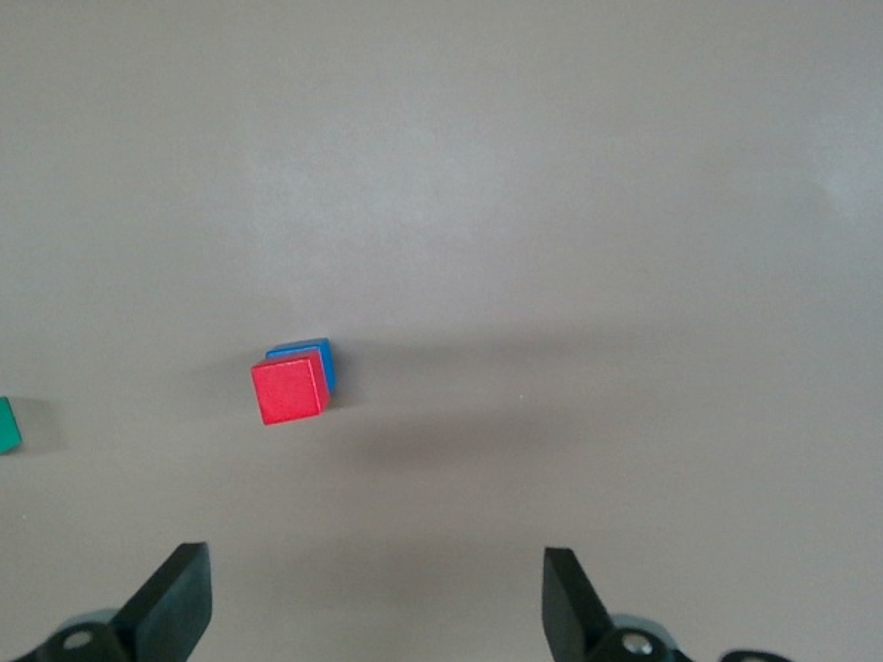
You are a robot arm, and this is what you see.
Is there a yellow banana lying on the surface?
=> No, there isn't.
Relative to the gripper's current aim, how far over and up or down is the blue block seen at (x=326, y=360)? Use cm. Format: JSON Use signs: + is left and down.
=> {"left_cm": 7.0, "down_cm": -1.2}
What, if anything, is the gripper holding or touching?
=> The gripper isn't holding or touching anything.
teleop check: sideways distance from claw to the red block seen at (x=291, y=390)? Use cm. Format: JSON Use signs: + is left.
=> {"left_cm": 8.9}
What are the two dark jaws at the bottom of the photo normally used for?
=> Gripping and picking up objects
